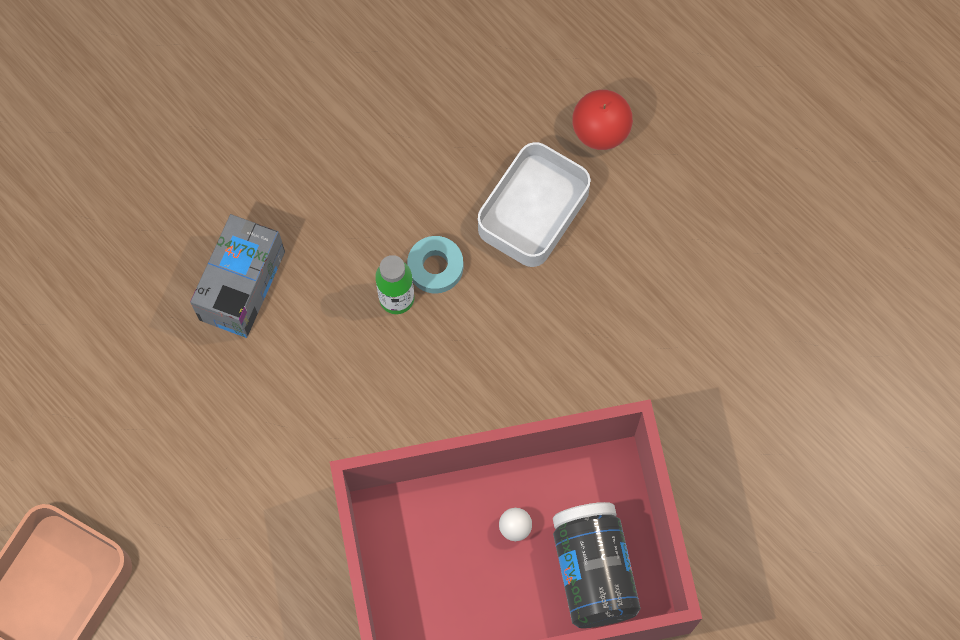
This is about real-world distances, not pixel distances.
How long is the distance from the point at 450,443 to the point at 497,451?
0.08 m

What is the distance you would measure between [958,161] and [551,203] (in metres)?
0.53

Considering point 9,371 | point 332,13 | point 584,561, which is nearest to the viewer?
point 584,561

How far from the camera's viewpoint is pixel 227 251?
2.18 meters

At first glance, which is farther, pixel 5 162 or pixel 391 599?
pixel 5 162

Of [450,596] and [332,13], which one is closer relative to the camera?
[450,596]

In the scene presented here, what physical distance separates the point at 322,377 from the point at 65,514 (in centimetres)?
35.1

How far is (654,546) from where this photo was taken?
7.031ft

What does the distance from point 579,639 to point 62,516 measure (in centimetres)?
63.5

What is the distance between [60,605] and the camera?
6.969 feet

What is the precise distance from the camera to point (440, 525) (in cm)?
215.2

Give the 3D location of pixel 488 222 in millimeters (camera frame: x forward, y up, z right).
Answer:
(2271, 124, 11)

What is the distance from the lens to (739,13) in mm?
2363

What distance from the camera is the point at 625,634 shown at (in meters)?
2.00

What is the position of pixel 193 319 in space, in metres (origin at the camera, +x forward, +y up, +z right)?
(2.236, 0.001, -0.360)

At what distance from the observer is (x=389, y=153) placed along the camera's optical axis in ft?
7.56

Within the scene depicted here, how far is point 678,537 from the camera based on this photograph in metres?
2.03
